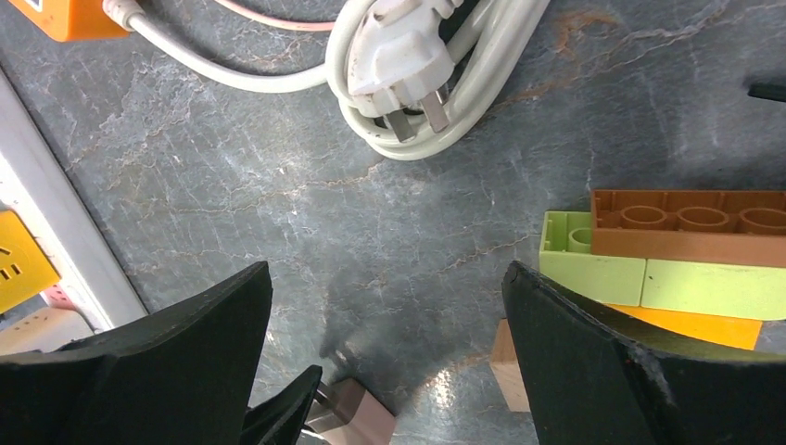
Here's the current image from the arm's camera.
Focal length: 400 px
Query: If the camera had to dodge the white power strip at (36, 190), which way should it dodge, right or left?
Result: right
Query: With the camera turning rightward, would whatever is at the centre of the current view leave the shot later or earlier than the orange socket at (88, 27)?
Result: later
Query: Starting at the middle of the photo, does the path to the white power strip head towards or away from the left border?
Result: towards
